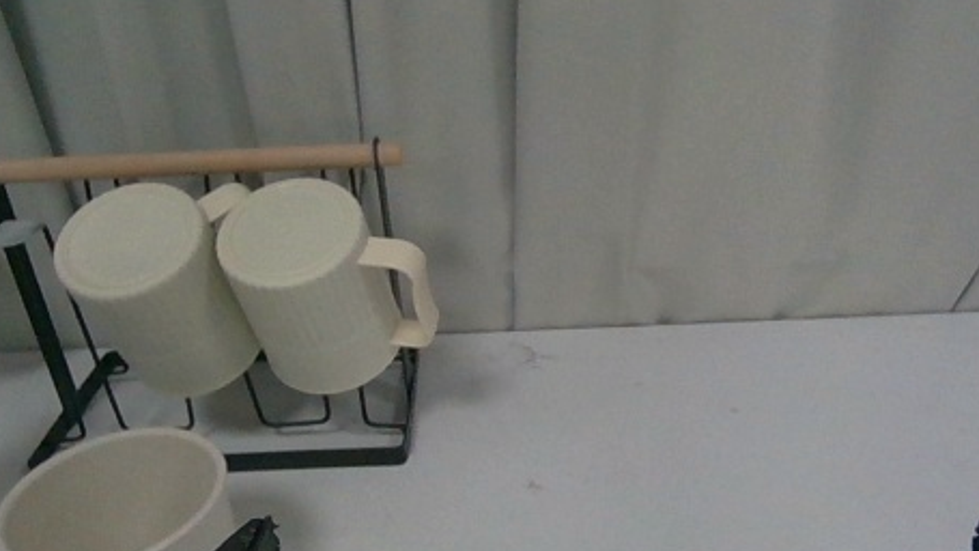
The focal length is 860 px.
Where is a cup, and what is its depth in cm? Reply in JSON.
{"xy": [132, 255], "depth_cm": 41.4}
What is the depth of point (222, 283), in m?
0.438
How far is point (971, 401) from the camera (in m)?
0.561
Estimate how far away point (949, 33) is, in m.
0.515
